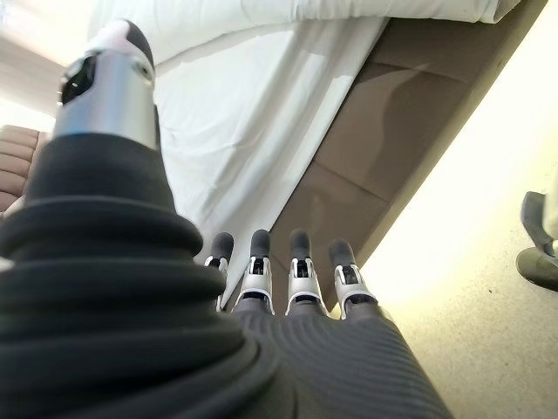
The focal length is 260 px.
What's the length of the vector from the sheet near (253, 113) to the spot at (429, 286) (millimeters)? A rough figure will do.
Roughly 493 millimeters.
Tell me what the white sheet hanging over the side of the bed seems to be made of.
Fabric
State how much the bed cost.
Can't tell from the photo
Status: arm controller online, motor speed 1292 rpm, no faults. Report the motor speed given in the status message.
1292 rpm
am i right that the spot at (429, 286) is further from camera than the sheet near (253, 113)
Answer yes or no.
yes
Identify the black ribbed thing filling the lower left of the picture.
It is the thumb of the robot's own hand, with a ribbed black covering.
